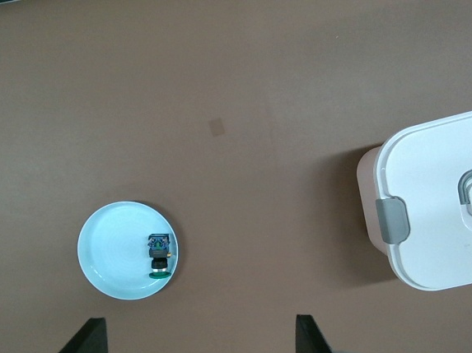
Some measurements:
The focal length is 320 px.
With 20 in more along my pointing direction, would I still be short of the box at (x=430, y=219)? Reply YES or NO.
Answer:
NO
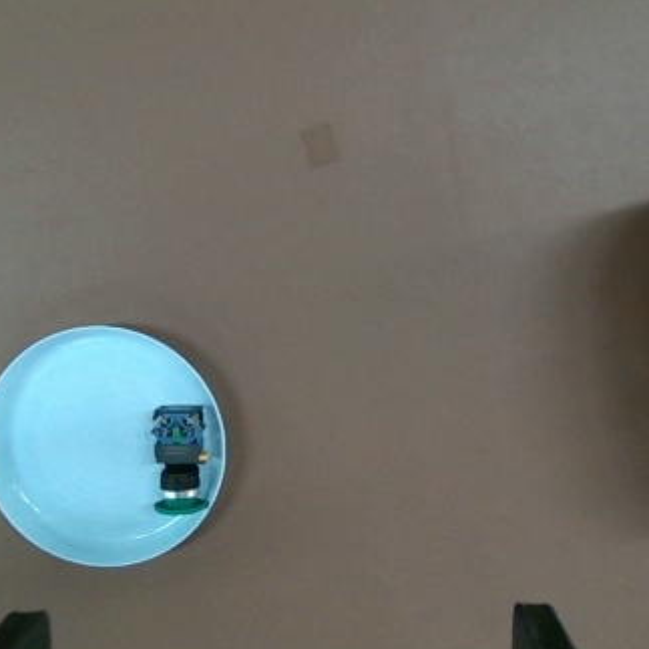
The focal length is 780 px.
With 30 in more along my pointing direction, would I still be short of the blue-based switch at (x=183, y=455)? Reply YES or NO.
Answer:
NO
